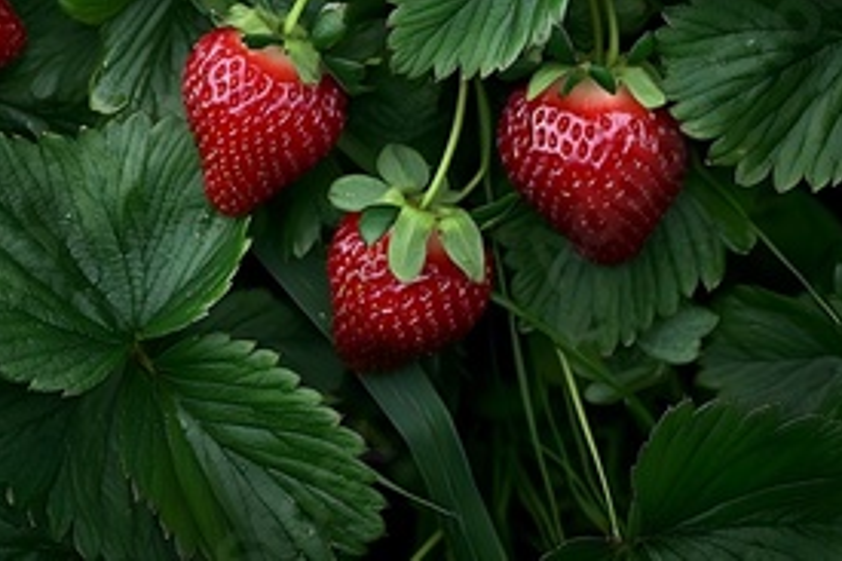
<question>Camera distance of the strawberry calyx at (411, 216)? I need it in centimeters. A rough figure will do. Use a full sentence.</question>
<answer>The z-distance from the camera to the strawberry calyx at (411, 216) is 49 cm.</answer>
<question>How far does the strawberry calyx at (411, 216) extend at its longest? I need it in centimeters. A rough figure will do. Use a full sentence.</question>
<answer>In real life, the strawberry calyx at (411, 216) is about 3 cm long.</answer>
